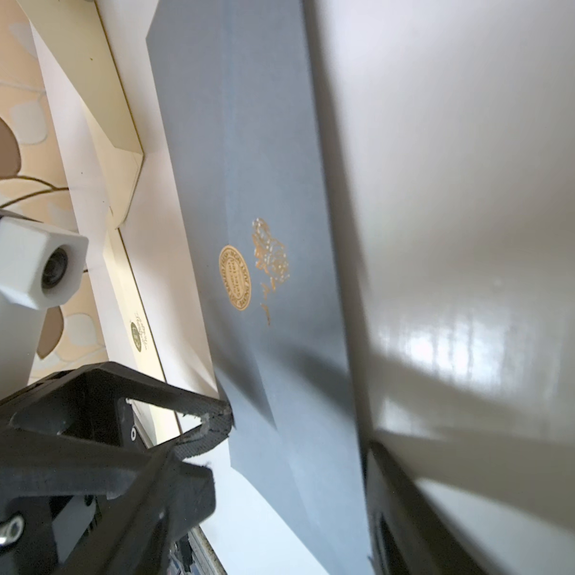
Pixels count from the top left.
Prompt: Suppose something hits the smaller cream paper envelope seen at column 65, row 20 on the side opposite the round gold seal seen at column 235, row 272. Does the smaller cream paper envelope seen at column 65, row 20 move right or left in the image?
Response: right

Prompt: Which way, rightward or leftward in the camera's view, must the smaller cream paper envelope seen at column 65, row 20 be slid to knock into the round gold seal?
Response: rightward

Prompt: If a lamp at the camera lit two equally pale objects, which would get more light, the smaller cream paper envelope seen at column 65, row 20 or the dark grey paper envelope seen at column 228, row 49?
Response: the dark grey paper envelope

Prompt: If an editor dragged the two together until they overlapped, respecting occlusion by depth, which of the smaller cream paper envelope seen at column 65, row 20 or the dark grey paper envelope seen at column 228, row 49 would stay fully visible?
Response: the dark grey paper envelope

